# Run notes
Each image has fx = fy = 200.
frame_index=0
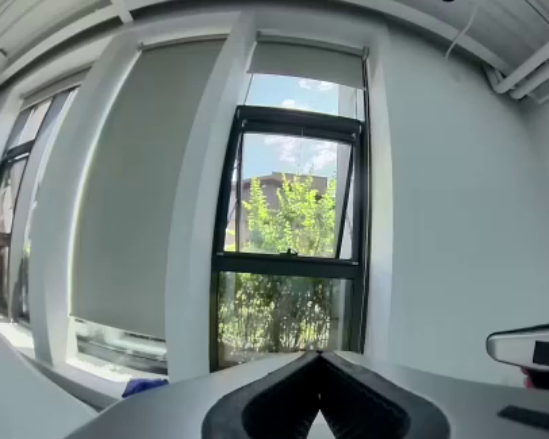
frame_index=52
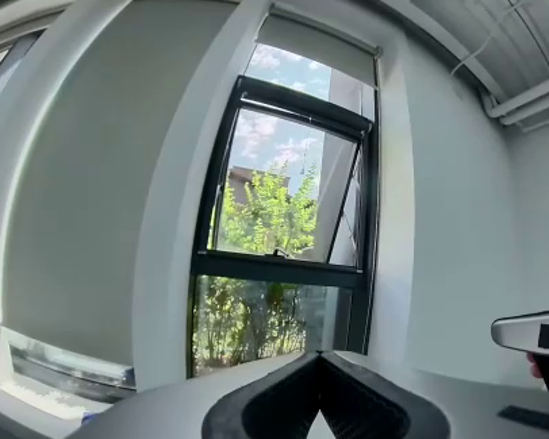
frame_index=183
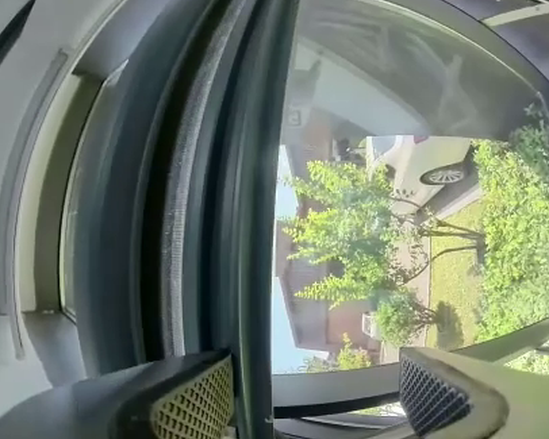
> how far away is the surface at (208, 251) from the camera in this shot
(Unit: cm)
about 9 centimetres
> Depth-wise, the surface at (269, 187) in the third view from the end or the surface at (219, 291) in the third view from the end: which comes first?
the surface at (219, 291) in the third view from the end
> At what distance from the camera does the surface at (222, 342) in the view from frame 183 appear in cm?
about 8 centimetres
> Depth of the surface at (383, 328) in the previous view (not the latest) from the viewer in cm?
about 69 centimetres
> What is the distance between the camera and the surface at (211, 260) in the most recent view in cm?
about 9 centimetres
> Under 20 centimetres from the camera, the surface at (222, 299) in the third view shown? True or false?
true
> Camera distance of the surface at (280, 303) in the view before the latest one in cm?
about 90 centimetres
